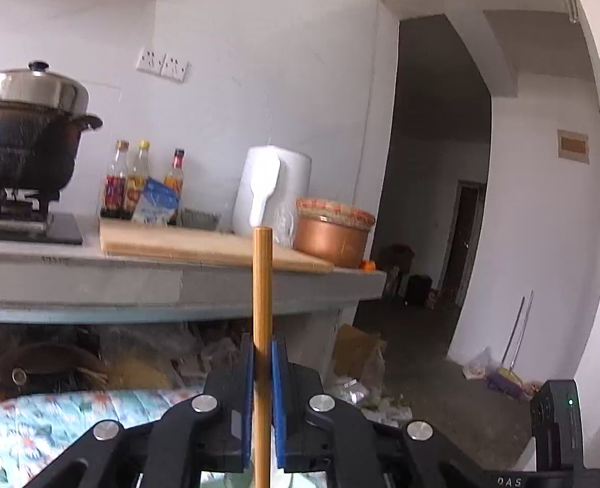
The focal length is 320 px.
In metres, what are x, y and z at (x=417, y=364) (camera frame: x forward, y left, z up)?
(2.288, -0.969, -0.945)

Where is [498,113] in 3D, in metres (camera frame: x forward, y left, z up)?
(2.357, -1.888, 1.233)

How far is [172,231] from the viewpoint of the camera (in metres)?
0.650

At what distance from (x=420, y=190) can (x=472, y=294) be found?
2.842 m

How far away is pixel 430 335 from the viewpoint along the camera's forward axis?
124.95 inches

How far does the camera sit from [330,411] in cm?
7.5

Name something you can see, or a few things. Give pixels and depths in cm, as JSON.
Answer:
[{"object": "upright wooden chopstick", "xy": [261, 287], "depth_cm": 11.4}, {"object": "cutting board", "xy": [184, 246], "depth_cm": 48.4}, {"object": "black pot", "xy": [20, 143], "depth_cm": 34.1}, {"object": "concrete counter", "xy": [107, 287], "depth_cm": 37.5}, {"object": "white appliance", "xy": [272, 184], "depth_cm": 90.8}, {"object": "copper bowl", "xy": [333, 236], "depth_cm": 76.4}]

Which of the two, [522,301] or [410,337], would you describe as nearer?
[522,301]

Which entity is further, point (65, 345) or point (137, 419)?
point (65, 345)

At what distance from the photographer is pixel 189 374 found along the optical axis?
29.34 inches

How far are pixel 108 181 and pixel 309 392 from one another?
921 mm

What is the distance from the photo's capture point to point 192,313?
51.3 cm

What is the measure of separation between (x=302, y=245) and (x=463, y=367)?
2.307 meters

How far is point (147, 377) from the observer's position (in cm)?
64.5

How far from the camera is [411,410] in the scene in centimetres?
155.2

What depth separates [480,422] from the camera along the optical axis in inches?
57.22

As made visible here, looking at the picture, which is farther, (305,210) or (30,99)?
(305,210)

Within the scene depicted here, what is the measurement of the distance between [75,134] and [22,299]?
33.9cm
